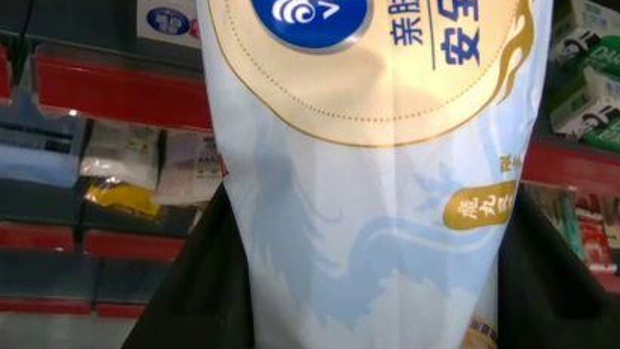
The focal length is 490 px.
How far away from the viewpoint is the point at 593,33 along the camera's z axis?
0.43 metres

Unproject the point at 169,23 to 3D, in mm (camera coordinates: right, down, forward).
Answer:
(-90, -96, 321)

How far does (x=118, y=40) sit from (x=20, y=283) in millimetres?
846

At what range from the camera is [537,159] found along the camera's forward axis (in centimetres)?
43.5

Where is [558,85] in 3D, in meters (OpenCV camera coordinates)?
(0.232, -0.082, 0.454)

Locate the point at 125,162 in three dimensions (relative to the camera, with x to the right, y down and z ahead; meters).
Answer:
(-0.255, -0.015, 0.692)

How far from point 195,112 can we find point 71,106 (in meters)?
0.08

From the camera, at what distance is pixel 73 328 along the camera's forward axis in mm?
1055

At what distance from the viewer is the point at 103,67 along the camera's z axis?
1.061 ft

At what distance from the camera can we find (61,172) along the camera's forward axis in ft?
2.22

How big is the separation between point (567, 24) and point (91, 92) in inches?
15.73

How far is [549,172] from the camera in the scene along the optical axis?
0.45 metres

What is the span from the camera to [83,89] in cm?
32.9

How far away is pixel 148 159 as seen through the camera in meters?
0.70

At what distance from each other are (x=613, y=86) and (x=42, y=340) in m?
1.11

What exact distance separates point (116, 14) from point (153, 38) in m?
0.03

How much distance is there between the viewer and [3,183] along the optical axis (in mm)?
668

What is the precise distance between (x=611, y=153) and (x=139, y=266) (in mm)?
902
